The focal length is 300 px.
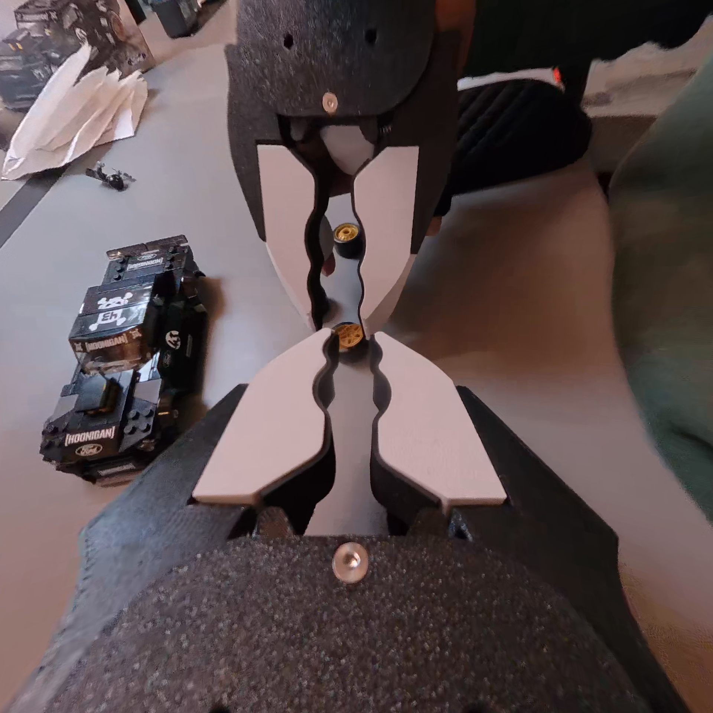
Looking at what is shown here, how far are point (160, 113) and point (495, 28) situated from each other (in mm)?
445

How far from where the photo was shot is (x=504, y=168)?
9.49 inches

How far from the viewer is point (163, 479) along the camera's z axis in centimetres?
6.5

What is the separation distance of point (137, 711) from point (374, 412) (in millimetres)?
145

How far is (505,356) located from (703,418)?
0.268ft

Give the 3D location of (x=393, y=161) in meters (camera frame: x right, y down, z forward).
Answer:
(0.015, -0.079, 0.121)

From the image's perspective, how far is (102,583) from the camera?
4.9cm

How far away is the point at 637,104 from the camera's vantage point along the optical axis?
1366 millimetres

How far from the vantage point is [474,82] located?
1.091 ft

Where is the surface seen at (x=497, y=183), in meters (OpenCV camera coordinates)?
(0.118, -0.144, 0.250)

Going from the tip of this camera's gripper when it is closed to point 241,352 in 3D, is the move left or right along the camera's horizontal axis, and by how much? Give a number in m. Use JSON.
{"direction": "left", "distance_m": 0.078}

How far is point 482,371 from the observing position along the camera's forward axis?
177 mm

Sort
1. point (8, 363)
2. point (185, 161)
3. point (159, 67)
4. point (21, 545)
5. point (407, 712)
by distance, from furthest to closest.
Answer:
point (159, 67) > point (185, 161) > point (8, 363) > point (21, 545) > point (407, 712)

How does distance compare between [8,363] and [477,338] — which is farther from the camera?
[8,363]

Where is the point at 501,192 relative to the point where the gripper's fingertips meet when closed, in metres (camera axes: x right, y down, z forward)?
(0.120, -0.125, 0.101)

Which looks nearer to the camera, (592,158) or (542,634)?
(542,634)

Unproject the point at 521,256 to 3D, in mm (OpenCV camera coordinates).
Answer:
(117, -71, 212)

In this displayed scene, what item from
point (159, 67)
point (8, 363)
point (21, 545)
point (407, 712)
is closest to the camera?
point (407, 712)

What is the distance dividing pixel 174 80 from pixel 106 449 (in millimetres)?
574

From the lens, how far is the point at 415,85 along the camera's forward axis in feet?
0.347

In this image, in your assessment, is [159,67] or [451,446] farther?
[159,67]

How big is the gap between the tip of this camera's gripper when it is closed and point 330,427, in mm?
70

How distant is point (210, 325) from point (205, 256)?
0.250 ft

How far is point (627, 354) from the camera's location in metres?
0.163

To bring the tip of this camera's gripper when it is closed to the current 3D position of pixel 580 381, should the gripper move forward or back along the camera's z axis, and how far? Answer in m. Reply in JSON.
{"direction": "forward", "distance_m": 0.023}

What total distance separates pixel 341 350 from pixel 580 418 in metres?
0.135

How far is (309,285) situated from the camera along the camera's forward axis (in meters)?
0.156
